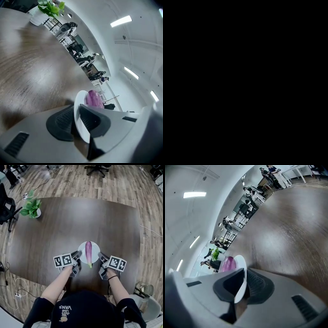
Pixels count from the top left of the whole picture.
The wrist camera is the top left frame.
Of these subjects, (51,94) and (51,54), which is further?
(51,54)

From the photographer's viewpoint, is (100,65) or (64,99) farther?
(100,65)

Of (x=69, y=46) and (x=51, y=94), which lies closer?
(x=51, y=94)

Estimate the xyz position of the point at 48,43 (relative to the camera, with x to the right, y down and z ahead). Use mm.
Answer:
(-166, -197, 177)

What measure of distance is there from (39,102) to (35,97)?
0.012 meters

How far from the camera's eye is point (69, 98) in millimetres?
148

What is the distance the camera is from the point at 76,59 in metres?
2.196

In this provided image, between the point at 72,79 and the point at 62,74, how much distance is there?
6.2 cm

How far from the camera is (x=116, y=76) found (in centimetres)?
420.5

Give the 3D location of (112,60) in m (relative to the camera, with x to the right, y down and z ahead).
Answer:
(2.639, -1.720, 3.516)

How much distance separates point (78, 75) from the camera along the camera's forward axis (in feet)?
1.150

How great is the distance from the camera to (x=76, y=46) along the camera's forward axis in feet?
7.898

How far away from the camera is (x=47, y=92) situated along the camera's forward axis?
91mm

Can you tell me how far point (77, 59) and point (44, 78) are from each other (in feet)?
7.481

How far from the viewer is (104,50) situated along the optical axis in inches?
120.19

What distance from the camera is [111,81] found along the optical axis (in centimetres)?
415.3

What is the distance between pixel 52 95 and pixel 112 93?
4.411m
